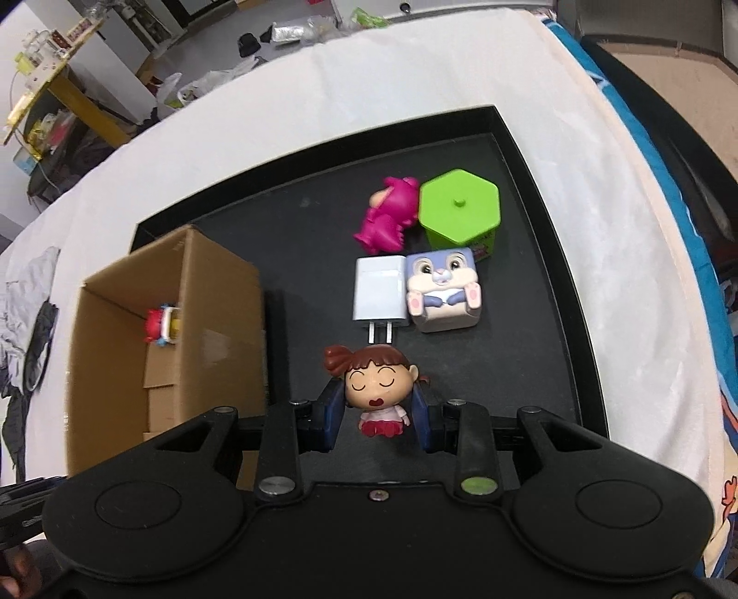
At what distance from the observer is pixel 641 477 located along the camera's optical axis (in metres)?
0.048

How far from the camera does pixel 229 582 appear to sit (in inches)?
1.28

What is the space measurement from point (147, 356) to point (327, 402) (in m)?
0.275

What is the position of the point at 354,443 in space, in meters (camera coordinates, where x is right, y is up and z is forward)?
(-0.018, -0.099, 0.231)

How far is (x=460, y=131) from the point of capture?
288mm

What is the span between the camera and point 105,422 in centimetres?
21.1

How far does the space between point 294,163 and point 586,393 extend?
1.031ft

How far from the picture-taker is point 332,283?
27.6 centimetres

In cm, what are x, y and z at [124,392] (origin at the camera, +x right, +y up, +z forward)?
(-23.1, -8.0, 24.2)

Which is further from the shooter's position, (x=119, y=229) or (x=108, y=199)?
(x=108, y=199)

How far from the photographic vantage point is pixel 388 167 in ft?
0.989

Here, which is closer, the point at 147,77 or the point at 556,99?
the point at 556,99

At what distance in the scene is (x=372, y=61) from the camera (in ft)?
1.211

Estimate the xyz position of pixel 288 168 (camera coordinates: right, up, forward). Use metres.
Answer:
(-0.089, 0.133, 0.311)

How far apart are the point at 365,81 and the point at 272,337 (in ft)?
1.045

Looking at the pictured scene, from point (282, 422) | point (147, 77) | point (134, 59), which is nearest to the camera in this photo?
point (282, 422)

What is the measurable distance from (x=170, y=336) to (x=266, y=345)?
88 millimetres

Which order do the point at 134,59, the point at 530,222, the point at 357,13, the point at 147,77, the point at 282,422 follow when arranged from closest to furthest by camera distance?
the point at 282,422 → the point at 530,222 → the point at 357,13 → the point at 147,77 → the point at 134,59

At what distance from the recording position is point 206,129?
414 mm

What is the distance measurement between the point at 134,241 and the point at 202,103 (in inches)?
11.23

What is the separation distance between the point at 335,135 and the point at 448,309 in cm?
24.2

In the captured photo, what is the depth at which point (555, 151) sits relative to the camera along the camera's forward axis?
26.4 cm

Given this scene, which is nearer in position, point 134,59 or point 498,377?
point 498,377
